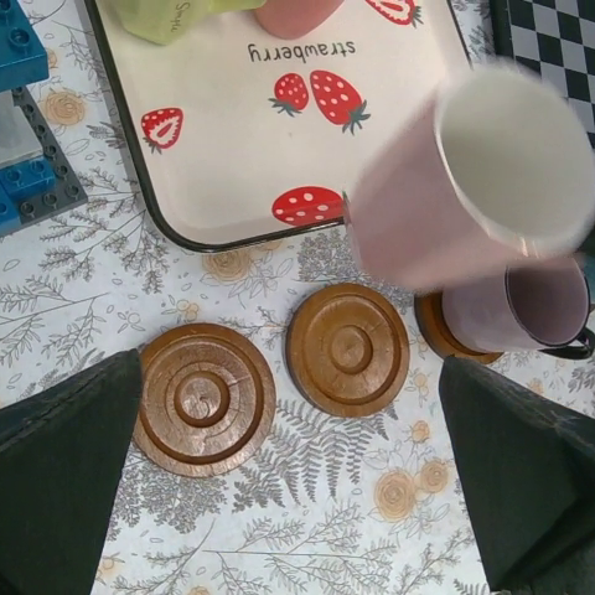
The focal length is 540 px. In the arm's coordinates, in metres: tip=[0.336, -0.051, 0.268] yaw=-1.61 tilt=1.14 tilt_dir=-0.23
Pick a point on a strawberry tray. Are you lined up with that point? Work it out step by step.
Strawberry tray: at (262, 114)
Going straight down, the gripper lands at: (162, 404)
Error right in the picture: about 0.069 m
Error up in the picture: about 0.241 m
Picture right, in the arm's axes = (cos(yaw), sin(yaw)) = (cos(-1.61), sin(-1.61)) = (-0.039, -0.999)
Picture up, in the arm's axes = (-sin(yaw), cos(yaw)) = (0.999, -0.039)
Move = error right * picture right + error up * picture up = 0.069 * (-0.039, -0.999) + 0.241 * (0.999, -0.039) = (0.238, -0.078) m
Goal = tip + move = (0.336, -0.051) + (0.238, -0.078) = (0.574, -0.129) m
Length of the move = sqrt(0.238^2 + (-0.078)^2) = 0.250 m
Lined up (within 0.02 m)? 0.250 >= 0.02, so no
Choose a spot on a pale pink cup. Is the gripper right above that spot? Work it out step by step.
Pale pink cup: at (513, 174)
Going straight down, the gripper lands at: (162, 404)
Error right in the picture: about 0.127 m
Error up in the picture: about 0.101 m
Picture right, in the arm's axes = (cos(yaw), sin(yaw)) = (cos(-1.61), sin(-1.61)) = (-0.039, -0.999)
Picture up, in the arm's axes = (-sin(yaw), cos(yaw)) = (0.999, -0.039)
Move = error right * picture right + error up * picture up = 0.127 * (-0.039, -0.999) + 0.101 * (0.999, -0.039) = (0.096, -0.131) m
Goal = tip + move = (0.336, -0.051) + (0.096, -0.131) = (0.432, -0.182) m
Length of the move = sqrt(0.096^2 + (-0.131)^2) = 0.162 m
Lined up (within 0.02 m)? 0.162 >= 0.02, so no
